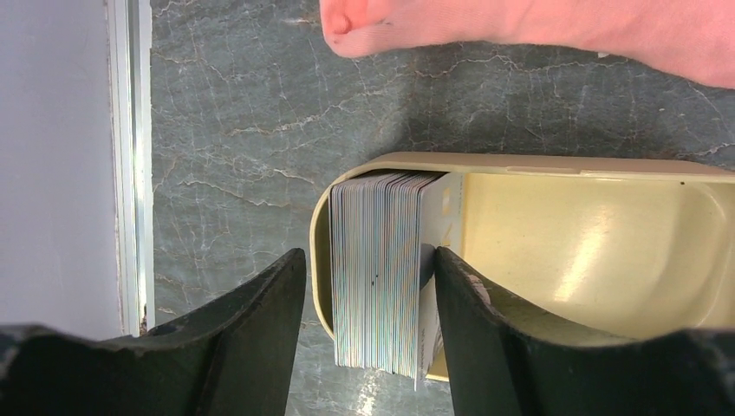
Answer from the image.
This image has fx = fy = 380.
Q1. How far is the surface at (527,113) from where the picture was taken? Roughly is fine.
A1. roughly 172 millimeters

Q2. closer to camera: the surface at (373,60) or the surface at (400,224)?
A2. the surface at (400,224)

Q3. Estimate the camera's range to the surface at (232,233). Roughly is fine.
A3. roughly 236 millimeters

Q4. If you stretched a string from the surface at (565,25) straight to the surface at (517,226), how long would it be? Roughly is fine.
A4. roughly 89 millimeters

Q5. Looking at this photo, what's the depth of the surface at (565,25)? Roughly is fine.
A5. roughly 145 millimeters

Q6. From this vantage point, how far off is the surface at (619,180)? Roughly is fine.
A6. roughly 166 millimeters

